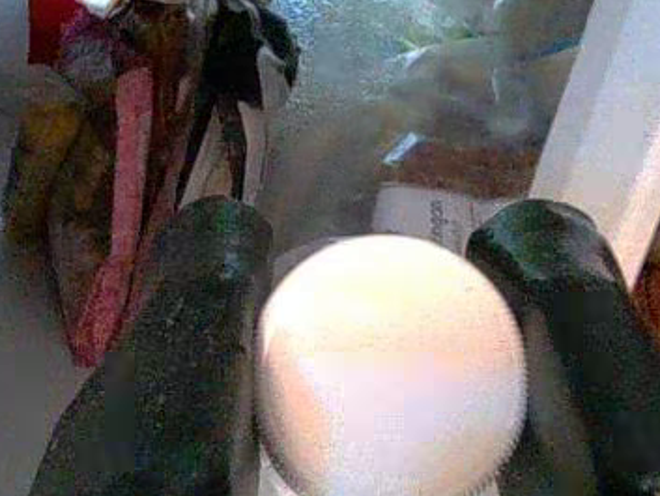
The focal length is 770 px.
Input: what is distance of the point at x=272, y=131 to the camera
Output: Maybe 35.3 centimetres.
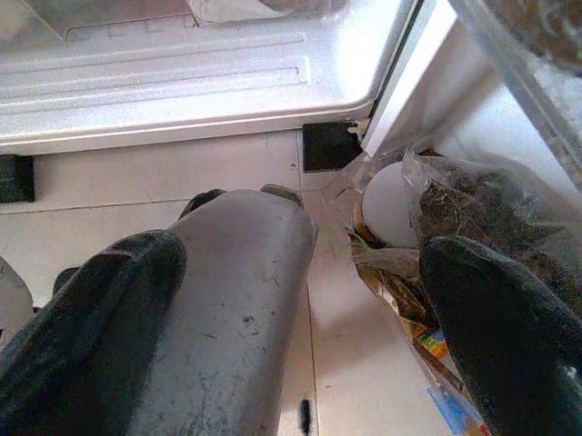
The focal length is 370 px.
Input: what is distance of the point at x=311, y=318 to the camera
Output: Maybe 49.2 centimetres.
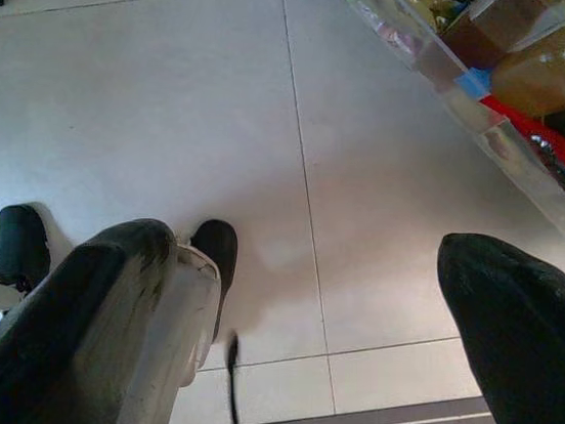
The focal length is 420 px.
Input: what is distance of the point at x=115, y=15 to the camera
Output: Maybe 61.0 centimetres.
